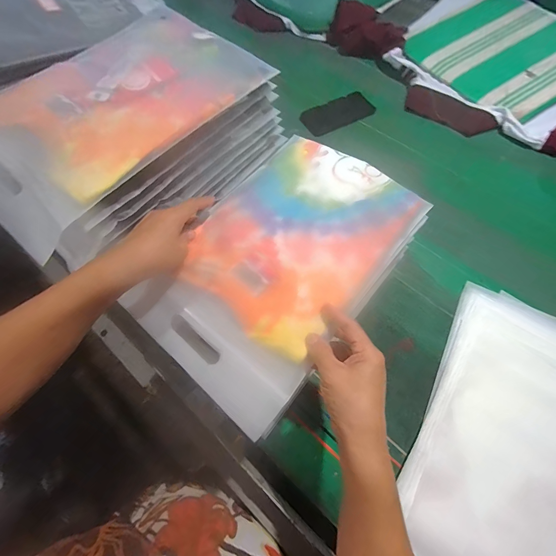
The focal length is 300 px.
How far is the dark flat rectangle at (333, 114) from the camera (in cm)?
69.3
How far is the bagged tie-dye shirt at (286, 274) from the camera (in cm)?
38.4
